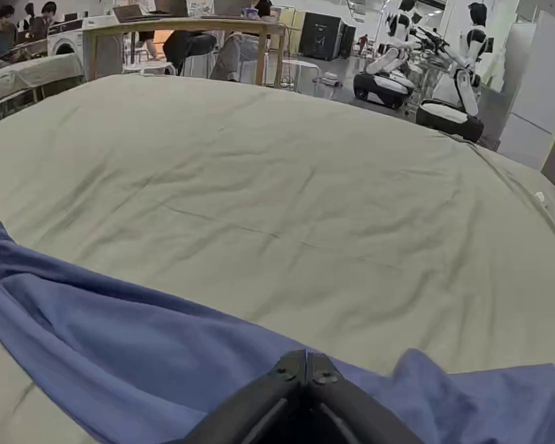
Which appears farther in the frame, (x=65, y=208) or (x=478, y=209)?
(x=478, y=209)

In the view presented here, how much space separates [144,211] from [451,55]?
2.862 m

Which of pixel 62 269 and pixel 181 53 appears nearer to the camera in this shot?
pixel 62 269

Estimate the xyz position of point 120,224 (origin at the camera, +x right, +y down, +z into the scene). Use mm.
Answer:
(-194, 2, 320)

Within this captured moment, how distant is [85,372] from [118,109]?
0.721m

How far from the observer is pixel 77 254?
0.272 meters

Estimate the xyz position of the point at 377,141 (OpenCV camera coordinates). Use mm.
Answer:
(247, -206, 668)

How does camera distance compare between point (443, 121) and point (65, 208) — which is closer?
point (65, 208)

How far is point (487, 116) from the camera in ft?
8.600

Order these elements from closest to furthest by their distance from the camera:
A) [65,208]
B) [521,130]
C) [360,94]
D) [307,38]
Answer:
[65,208]
[521,130]
[360,94]
[307,38]

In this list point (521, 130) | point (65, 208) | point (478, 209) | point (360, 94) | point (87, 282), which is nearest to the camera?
point (87, 282)

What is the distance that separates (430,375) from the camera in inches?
7.78

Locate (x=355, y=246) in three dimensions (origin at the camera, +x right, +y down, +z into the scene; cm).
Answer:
(9.5, 3.0, 33.7)

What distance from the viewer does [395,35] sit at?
8.916 feet

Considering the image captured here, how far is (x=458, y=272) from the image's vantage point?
0.317 m

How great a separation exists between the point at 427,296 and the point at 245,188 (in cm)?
28.3

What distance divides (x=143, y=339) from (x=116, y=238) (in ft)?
0.561

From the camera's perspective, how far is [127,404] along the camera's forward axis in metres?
0.139

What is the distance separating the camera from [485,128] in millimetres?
2652

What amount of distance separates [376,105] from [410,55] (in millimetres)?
957

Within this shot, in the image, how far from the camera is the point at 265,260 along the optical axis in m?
0.303

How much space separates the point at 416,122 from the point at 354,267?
115.99 inches

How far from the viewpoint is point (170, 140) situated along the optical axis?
0.521 metres
